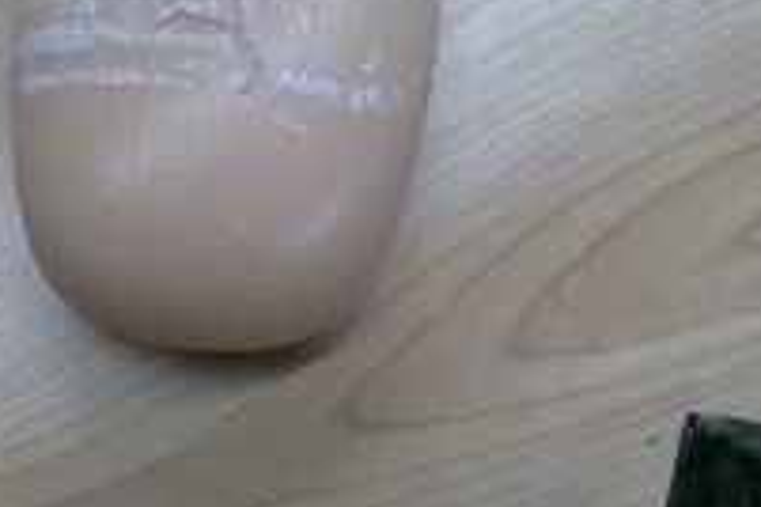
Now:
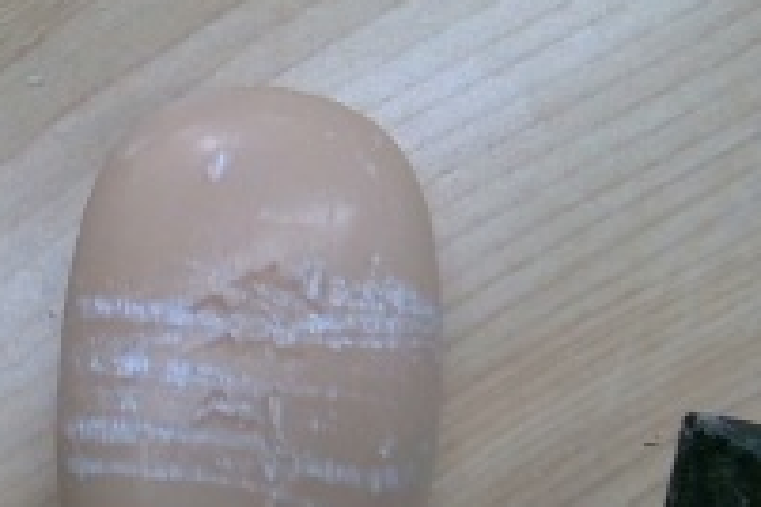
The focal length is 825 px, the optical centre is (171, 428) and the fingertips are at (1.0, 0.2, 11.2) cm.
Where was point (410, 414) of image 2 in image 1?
[401, 28]
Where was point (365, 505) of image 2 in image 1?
[344, 123]
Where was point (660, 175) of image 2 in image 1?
out of view
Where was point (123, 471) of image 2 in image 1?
[77, 80]
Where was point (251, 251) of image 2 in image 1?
out of view
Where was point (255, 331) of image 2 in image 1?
out of view
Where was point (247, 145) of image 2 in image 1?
out of view
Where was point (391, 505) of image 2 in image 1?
[374, 127]
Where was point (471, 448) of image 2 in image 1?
[471, 137]
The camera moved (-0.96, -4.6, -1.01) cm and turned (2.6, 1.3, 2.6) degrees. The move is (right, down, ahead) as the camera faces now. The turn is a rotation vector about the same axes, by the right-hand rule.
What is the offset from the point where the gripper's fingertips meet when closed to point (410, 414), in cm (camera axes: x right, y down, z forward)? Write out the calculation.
Same point in image 1: (401, 28)
Lens distortion: small
Corrected for the turn = (401, 28) rotated by (-2.6, -1.3, -2.6) degrees = (359, 66)
Shift in y = 66 - 414 = -348 px
Pixels from centre = 66 - 428 = -362 px
Depth = (focal length * move down - pixels from centre * move ahead) / shift = (825 * (-4.6) - (-362) * (-1.01)) / (-348) = (-3795 - 365.62) / (-348) = -4160.62 / (-348) = 12.0 cm
Right of the camera = (x - centre x) * depth / focal length = (410 - 171) * 12.0 / 825 = 3.5 cm
Down from the camera = (y - centre y) * depth / focal length = (414 - 428) * 12.0 / 825 = -0.2 cm
From the fingertips = (right, down, depth) - fingertips = (3.5, -0.2, 12.0) - (1.0, 0.2, 11.2) = (2.5, -0.4, 0.8) cm
Between the fingers? maybe
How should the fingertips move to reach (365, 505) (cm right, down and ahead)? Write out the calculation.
Same point in image 1: (344, 123)
Lens distortion: small
Corrected for the turn = (344, 123) rotated by (-2.6, -1.3, -2.6) degrees = (309, 159)
Shift in y = 159 - 505 = -346 px
Pixels from centre = 159 - 428 = -269 px
Depth = (focal length * move down - pixels from centre * move ahead) / shift = (825 * (-4.6) - (-269) * (-1.01)) / (-346) = (-3795 - 271.69) / (-346) = -4066.69 / (-346) = 11.8 cm
Right of the camera = (x - centre x) * depth / focal length = (365 - 171) * 11.8 / 825 = 2.8 cm
Down from the camera = (y - centre y) * depth / focal length = (505 - 428) * 11.8 / 825 = 1.1 cm
From the fingertips = (right, down, depth) - fingertips = (2.8, 1.1, 11.8) - (1.0, 0.2, 11.2) = (1.8, 0.9, 0.6) cm
Between the fingers? maybe
